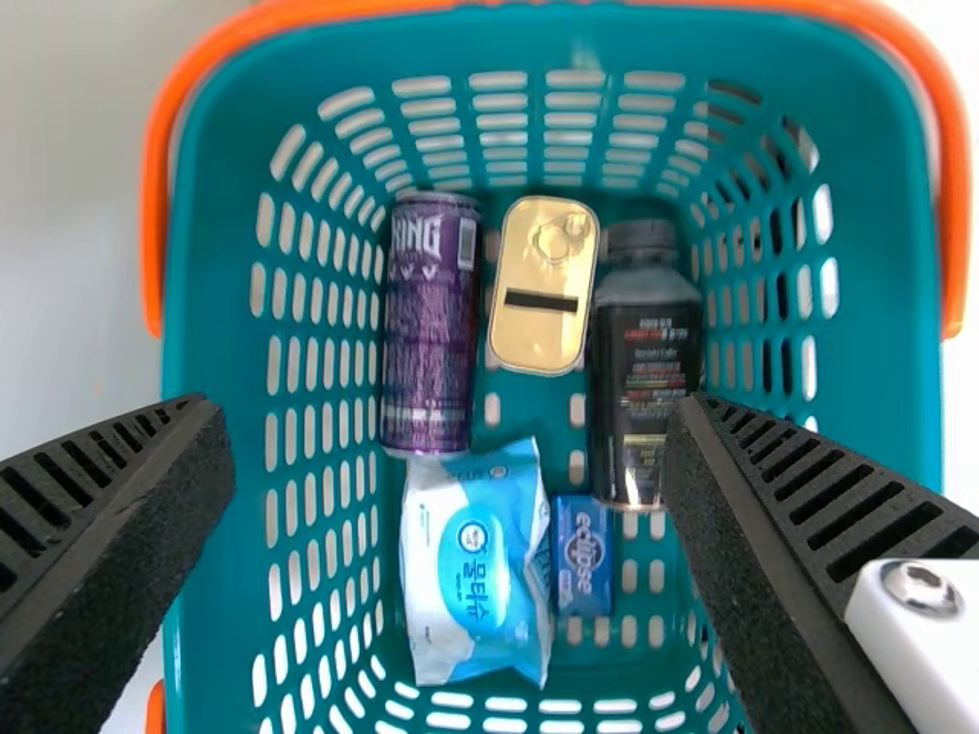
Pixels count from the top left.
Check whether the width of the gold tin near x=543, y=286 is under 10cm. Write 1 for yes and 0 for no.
1

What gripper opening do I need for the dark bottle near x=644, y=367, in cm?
6.3cm

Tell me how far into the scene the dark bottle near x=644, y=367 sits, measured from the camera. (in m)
0.327m

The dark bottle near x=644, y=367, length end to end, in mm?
165mm

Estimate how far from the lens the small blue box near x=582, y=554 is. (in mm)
373mm

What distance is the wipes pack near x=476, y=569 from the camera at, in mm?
352mm

